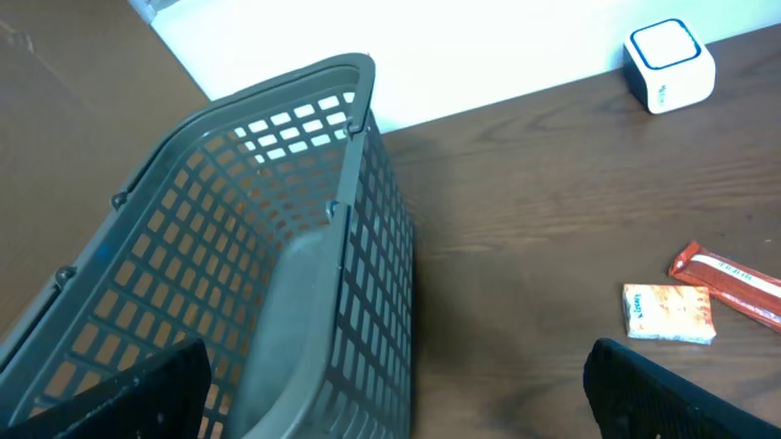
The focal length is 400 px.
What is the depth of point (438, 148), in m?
0.735
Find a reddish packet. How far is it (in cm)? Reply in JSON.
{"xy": [745, 288], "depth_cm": 38.0}
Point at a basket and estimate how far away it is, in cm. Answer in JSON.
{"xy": [245, 255], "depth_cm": 57.9}
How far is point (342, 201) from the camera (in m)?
0.284
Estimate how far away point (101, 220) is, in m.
0.539
